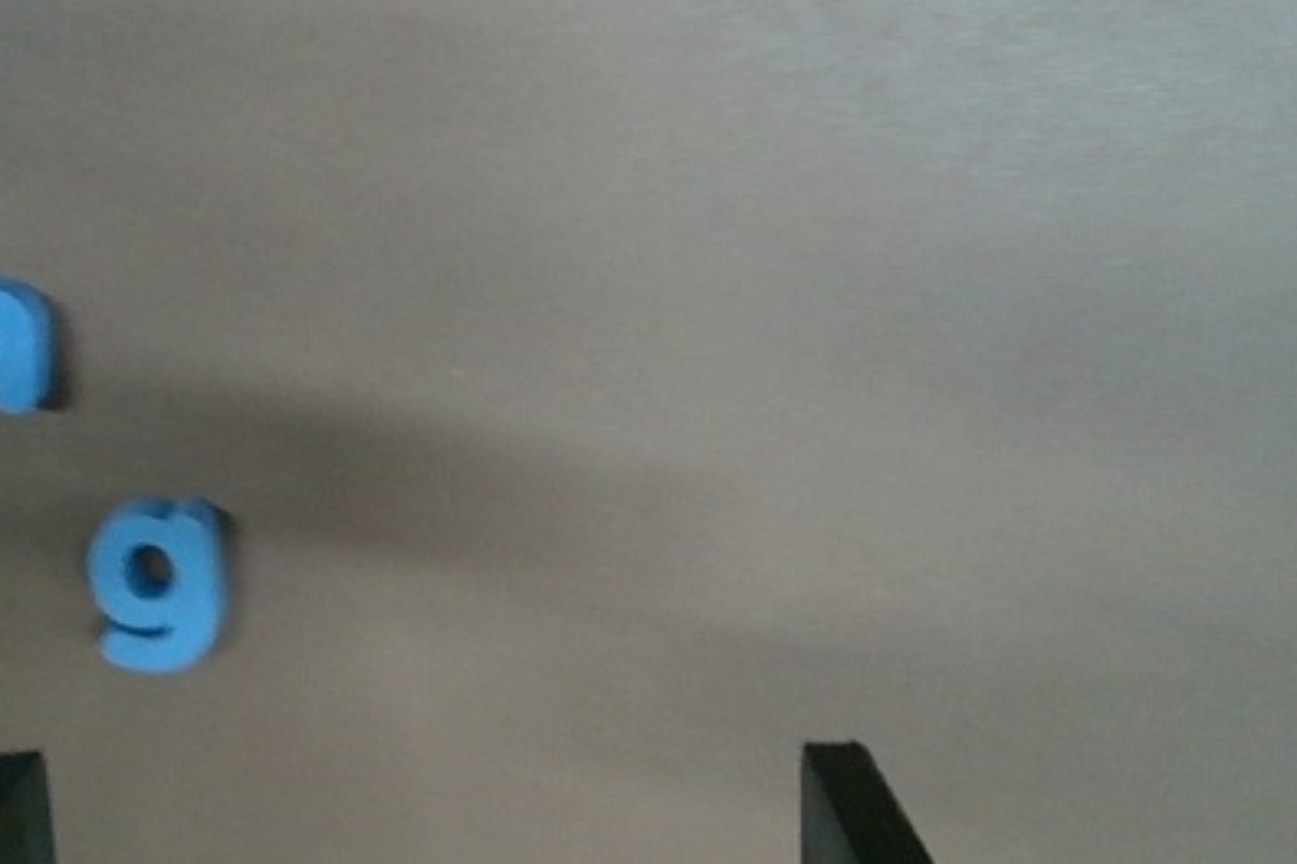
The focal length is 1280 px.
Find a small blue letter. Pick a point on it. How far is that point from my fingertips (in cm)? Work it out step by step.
Where the fingertips would meet: at (428, 763), depth: about 16.4 cm
Small blue letter: at (165, 622), depth: about 24.6 cm
Forward = object depth - fingertip depth = 24.6 - 16.4 = 8.2 cm
Right of the fingertips: about -5.7 cm
Down from the fingertips: about 0.3 cm
Distance = sqrt(forward^2 + right^2 + down^2) = sqrt(8.2^2 + (-5.7)^2 + 0.3^2) = 10.0 cm
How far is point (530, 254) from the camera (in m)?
0.24
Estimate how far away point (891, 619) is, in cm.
25.4
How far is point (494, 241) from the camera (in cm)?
23.7
